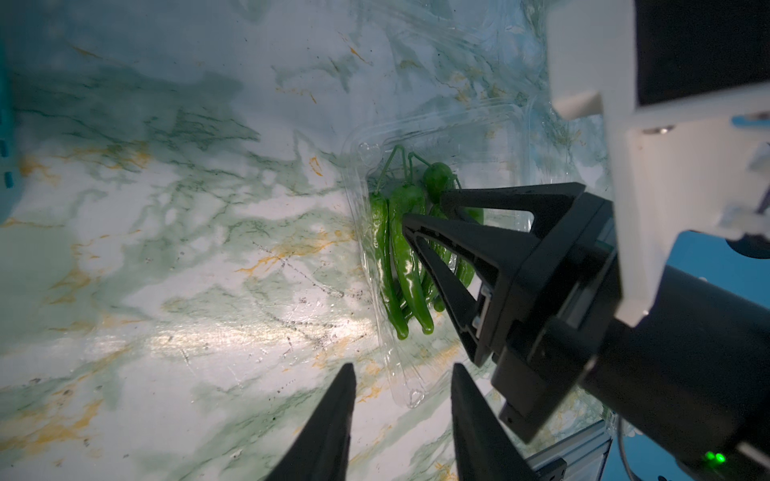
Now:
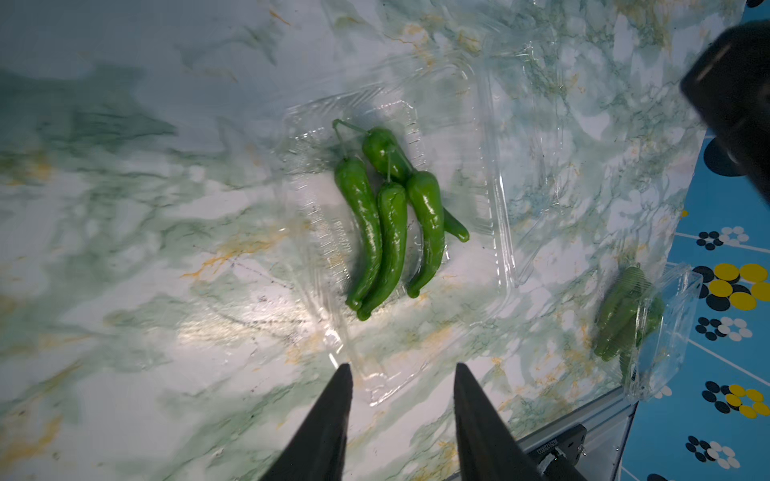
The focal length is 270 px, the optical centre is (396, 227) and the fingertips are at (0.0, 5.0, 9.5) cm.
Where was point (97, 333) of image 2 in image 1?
[153, 318]
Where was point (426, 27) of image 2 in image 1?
[468, 77]
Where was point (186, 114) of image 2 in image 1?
[270, 124]
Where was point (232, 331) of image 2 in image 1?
[271, 329]
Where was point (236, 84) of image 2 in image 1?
[315, 104]
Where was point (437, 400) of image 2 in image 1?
[440, 419]
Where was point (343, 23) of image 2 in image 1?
[405, 65]
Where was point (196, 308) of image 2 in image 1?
[244, 302]
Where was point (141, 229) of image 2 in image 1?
[212, 222]
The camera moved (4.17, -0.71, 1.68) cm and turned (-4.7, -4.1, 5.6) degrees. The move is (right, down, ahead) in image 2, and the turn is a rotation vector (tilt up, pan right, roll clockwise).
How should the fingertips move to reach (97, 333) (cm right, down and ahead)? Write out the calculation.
In image 1: (153, 318)
Lens distortion: small
Corrected for the turn = (153, 318) rotated by (4.7, 4.1, -5.6) degrees = (199, 310)
Shift in x = 199 - 97 = 102 px
Pixels from centre = 199 - 396 = -197 px
Depth = (focal length * move right - pixels from centre * move ahead) / shift = (270 * 4.17 - (-197) * 1.68) / 102 = (1125.9 - (-330.96)) / 102 = 1456.86 / 102 = 14.3 cm
Right of the camera ≈ -15.9 cm
Down from the camera ≈ 5.3 cm
Offset = (right, down, depth) - fingertips = (-15.9, 5.3, 14.3) - (0.0, 5.0, 9.5) = (-15.9, 0.3, 4.8) cm
Would the fingertips close on that exact spot? no
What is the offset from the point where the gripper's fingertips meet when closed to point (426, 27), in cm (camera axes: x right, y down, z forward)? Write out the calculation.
In image 1: (468, 77)
Lens distortion: small
Corrected for the turn = (468, 77) rotated by (4.7, 4.1, -5.6) degrees = (476, 35)
Shift in x = 476 - 426 = 50 px
Pixels from centre = 476 - 396 = 80 px
Depth = (focal length * move right - pixels from centre * move ahead) / shift = (270 * 4.17 - 80 * 1.68) / 50 = (1125.9 - 134.4) / 50 = 991.5 / 50 = 19.8 cm
Right of the camera ≈ 2.2 cm
Down from the camera ≈ -13.7 cm
Offset = (right, down, depth) - fingertips = (2.2, -13.7, 19.8) - (0.0, 5.0, 9.5) = (2.2, -18.7, 10.3) cm
Would the fingertips close on that exact spot? no
